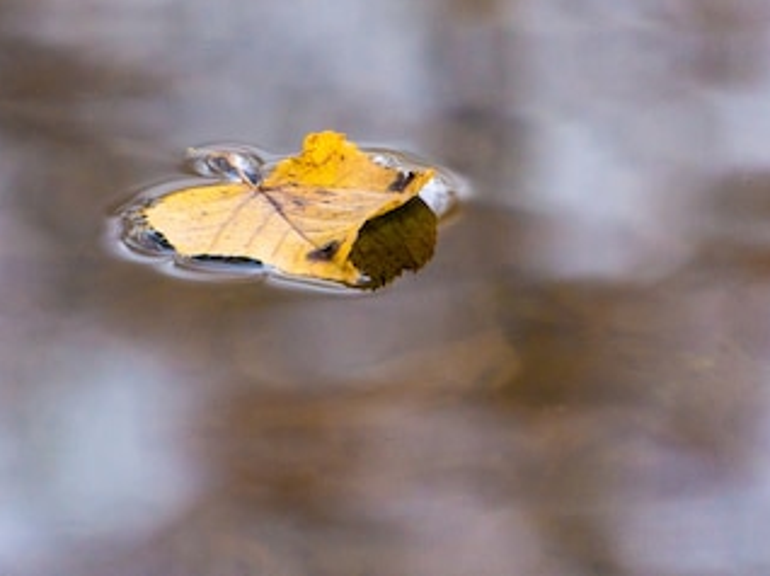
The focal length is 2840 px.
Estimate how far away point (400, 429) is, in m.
0.461
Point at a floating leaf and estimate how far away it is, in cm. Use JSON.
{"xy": [299, 214], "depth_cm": 50.6}
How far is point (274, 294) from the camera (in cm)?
49.6
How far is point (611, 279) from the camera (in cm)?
49.3
